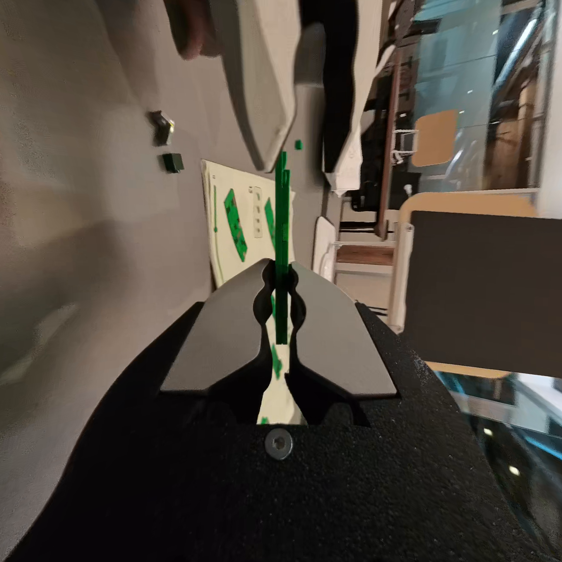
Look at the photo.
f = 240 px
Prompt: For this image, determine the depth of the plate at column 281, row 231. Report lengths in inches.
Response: About 4.3 inches from the camera.

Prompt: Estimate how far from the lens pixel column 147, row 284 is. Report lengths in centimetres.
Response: Pixel column 147, row 284 sits about 15.1 centimetres away.

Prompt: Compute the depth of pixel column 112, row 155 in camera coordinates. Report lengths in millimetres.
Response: It's roughly 126 millimetres from the lens.

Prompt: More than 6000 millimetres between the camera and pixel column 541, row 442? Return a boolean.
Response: False

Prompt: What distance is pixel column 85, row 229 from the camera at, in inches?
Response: Its depth is about 4.6 inches.

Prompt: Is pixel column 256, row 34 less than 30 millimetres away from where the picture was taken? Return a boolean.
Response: False

